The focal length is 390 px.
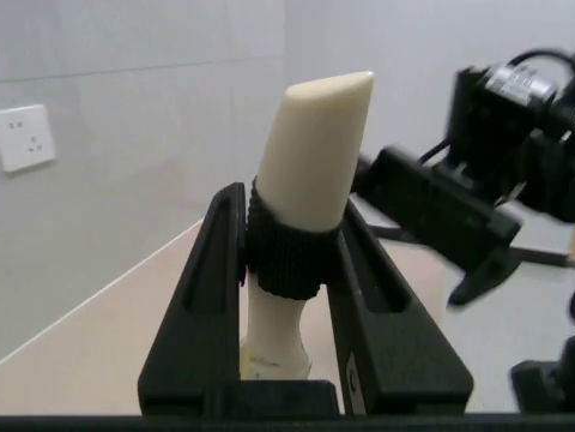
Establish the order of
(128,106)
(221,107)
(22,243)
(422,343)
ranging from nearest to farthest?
(422,343)
(22,243)
(128,106)
(221,107)

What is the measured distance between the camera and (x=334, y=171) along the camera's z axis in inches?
3.52

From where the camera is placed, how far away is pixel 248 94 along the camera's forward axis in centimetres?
112.8

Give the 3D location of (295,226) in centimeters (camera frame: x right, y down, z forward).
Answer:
(0.1, 0.3, 9.4)

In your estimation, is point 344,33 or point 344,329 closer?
point 344,329

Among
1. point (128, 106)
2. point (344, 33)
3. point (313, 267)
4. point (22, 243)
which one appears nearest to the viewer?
point (313, 267)

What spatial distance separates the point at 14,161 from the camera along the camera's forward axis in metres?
0.504

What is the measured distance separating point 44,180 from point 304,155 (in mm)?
593

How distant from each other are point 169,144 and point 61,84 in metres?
0.284

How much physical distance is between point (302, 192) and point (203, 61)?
88.9 centimetres

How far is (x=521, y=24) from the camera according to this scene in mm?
1370

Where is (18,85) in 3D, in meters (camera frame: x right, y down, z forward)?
(-0.363, -0.176, 0.498)

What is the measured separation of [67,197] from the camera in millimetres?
597

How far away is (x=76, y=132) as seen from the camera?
0.591 m

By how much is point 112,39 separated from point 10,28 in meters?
0.180

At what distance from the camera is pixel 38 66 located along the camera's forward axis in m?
0.522

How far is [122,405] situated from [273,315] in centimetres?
47.5

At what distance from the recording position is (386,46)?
1407mm

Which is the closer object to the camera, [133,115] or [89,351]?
[89,351]

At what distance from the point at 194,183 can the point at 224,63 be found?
1.020 ft

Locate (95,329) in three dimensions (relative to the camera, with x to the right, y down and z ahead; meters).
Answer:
(-0.315, 0.186, 0.612)

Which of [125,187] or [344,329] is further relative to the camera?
[125,187]

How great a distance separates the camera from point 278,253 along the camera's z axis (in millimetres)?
97
